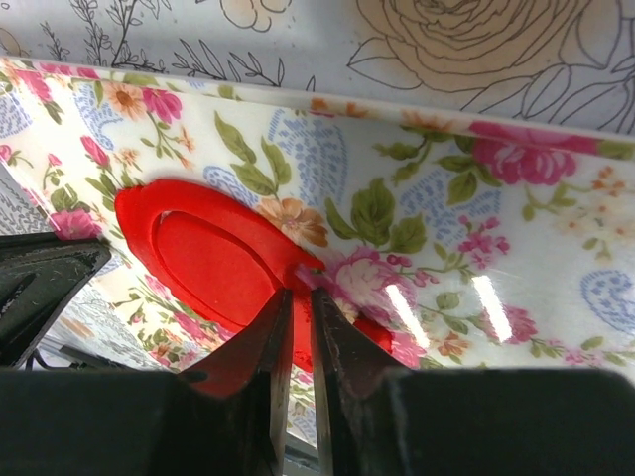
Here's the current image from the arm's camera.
**Identify the one closer to the camera: pixel (182, 171) or pixel (273, 378). Format: JSON**
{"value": "pixel (273, 378)"}

**If you stretched a string from pixel (273, 378) straight to pixel (299, 115), how long would it be (mm)? Format: JSON**
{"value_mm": 61}

**Please estimate how far pixel (348, 151) lies from pixel (182, 171). [mm] Format: JSON**
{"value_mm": 65}

**Estimate depth: pixel (78, 333). [mm] Format: JSON**
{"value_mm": 460}

**Distance, pixel (78, 333) to pixel (481, 366) (mm)? Format: JSON**
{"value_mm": 457}

**Judge whether pixel (481, 366) lies more than 300 millimetres away from the camera. Format: JSON**
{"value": false}

**What's the distance to pixel (299, 115) from the camera position (mm)? Format: JSON**
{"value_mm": 103}

**Please compare pixel (61, 201) and pixel (348, 151) and say which is nearer to the camera. Format: JSON**
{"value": "pixel (348, 151)"}

